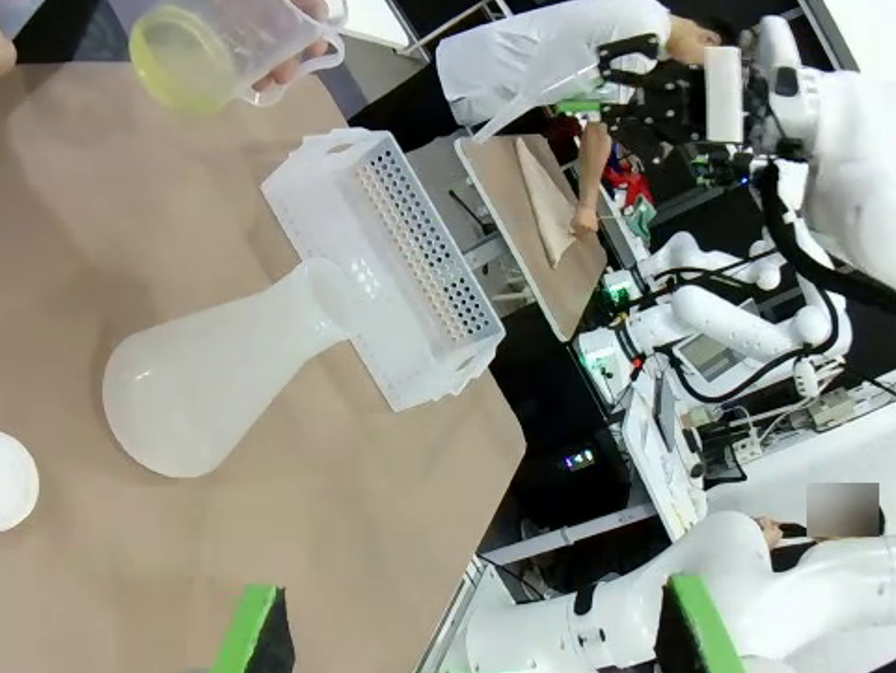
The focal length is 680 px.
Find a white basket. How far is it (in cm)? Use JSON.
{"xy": [338, 215], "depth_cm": 60.5}
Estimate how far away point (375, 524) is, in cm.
58.3
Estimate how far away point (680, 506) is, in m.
2.04
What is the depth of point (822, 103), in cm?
47.2
